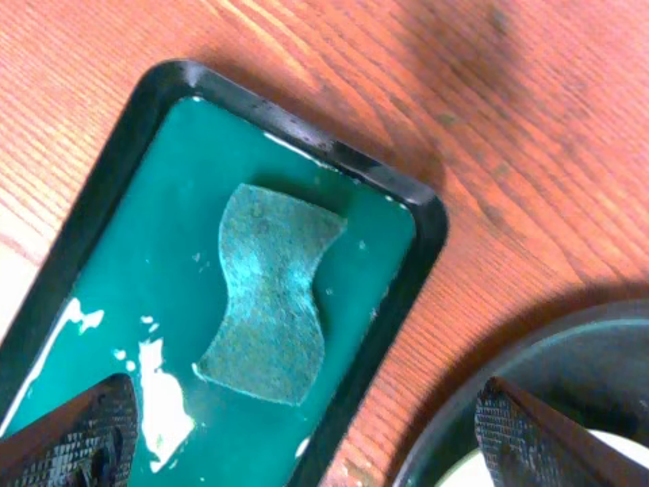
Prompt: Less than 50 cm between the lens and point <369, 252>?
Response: Yes

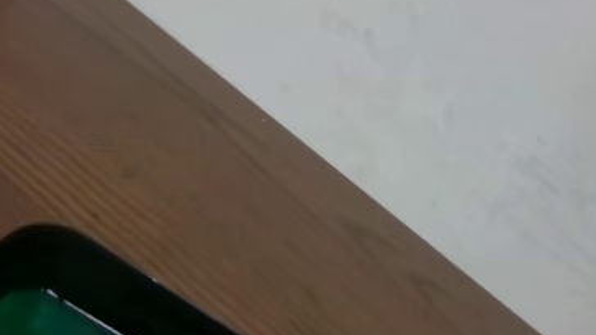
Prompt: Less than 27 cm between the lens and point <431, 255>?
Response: No

